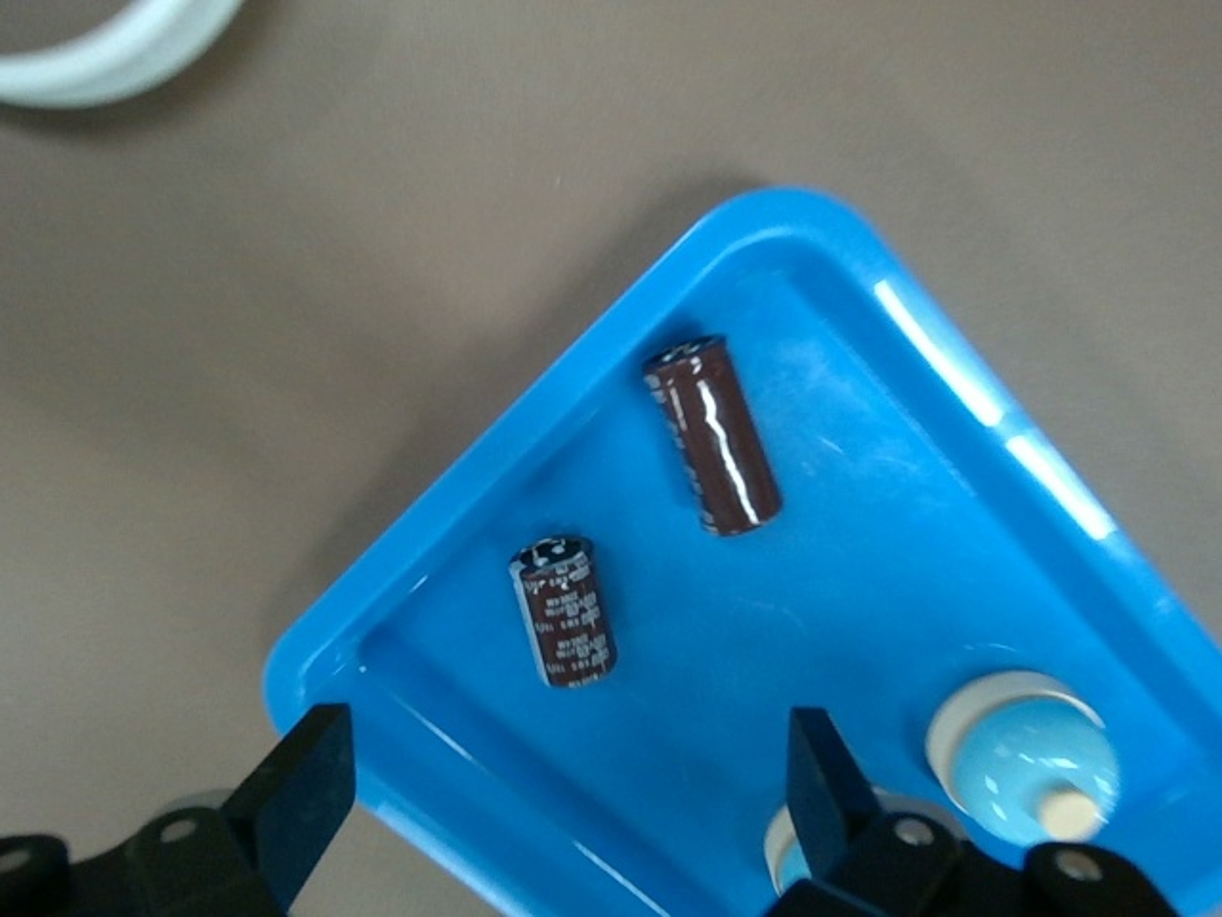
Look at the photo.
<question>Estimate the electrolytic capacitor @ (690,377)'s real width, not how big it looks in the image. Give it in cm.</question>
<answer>around 2.3 centimetres</answer>
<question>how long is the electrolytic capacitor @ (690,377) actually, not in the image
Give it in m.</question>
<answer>around 0.063 metres</answer>
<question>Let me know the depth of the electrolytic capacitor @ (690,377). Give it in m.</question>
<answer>around 0.226 metres</answer>
